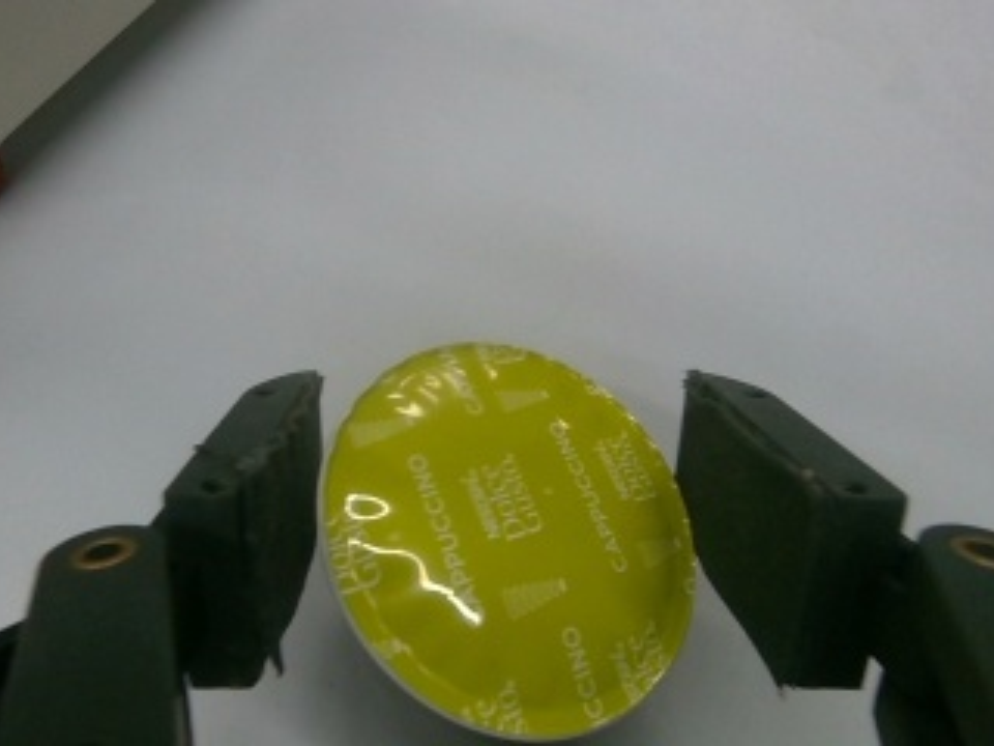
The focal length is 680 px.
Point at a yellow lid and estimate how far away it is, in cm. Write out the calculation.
Position in the image: (507, 542)
Edges: (382, 665), (631, 417)
Size in pixels = sqrt((631 - 382)**2 + (665 - 417)**2) = 351 px
Real size ~ 4.7 cm
Depth = focal length * real size / size in pixels = 680 * 4.7 / 351 = 9.1 cm
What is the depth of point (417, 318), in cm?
14.8
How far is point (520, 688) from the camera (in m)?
0.077
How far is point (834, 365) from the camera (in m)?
0.146
